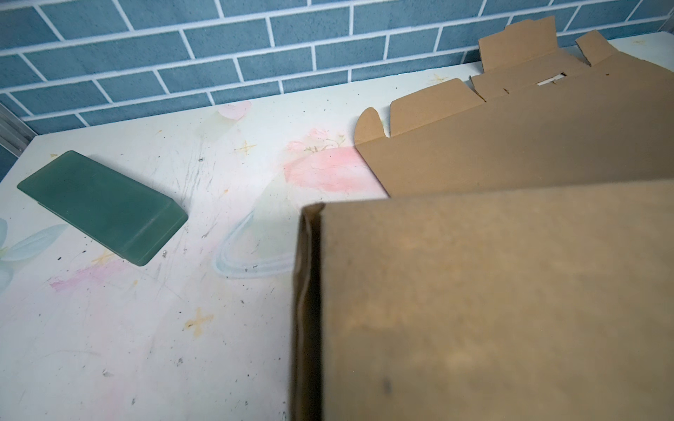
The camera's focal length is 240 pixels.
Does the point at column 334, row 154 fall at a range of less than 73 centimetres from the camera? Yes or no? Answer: yes
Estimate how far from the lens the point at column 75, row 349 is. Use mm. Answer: Its depth is about 203 millimetres.
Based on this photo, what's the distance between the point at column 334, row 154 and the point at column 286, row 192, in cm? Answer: I get 8.3 centimetres.
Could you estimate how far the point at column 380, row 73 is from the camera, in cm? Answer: I'd estimate 43.8 centimetres.
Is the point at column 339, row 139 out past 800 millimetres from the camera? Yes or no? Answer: no
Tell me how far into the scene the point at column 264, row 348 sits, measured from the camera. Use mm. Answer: Its depth is about 193 millimetres.
